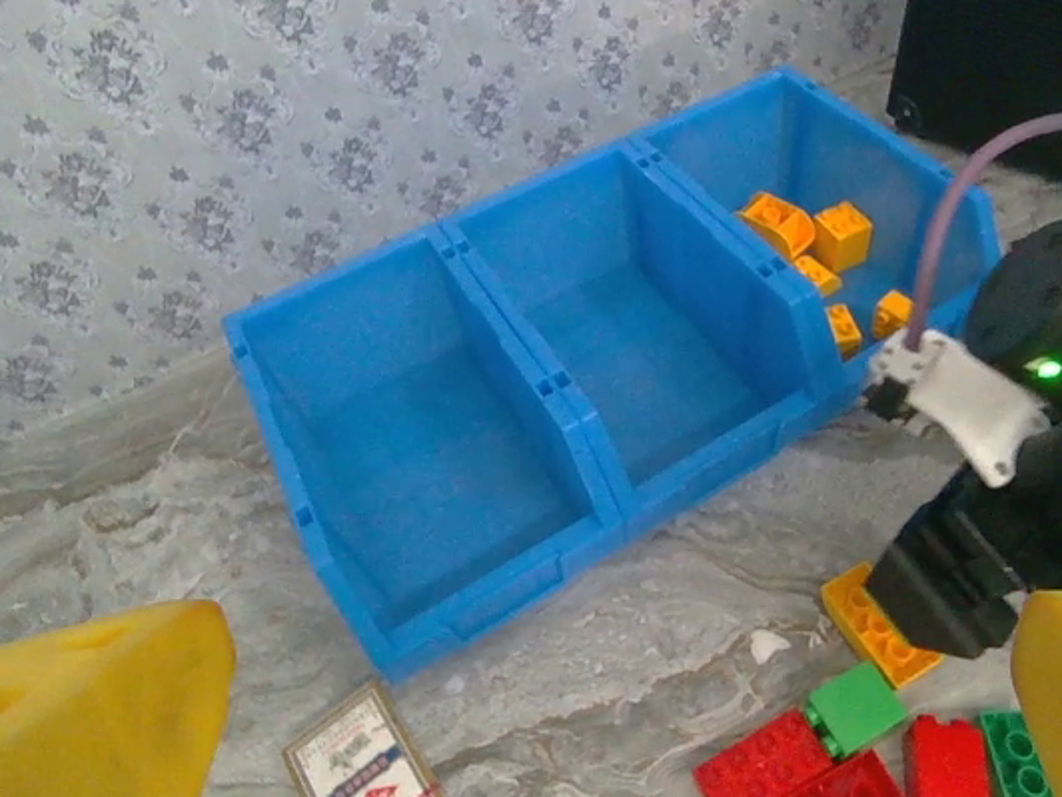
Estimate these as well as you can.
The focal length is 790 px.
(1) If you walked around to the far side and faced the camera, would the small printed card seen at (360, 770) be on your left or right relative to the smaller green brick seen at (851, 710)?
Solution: Right.
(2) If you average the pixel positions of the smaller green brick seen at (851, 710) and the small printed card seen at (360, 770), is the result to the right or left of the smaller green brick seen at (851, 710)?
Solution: Left.
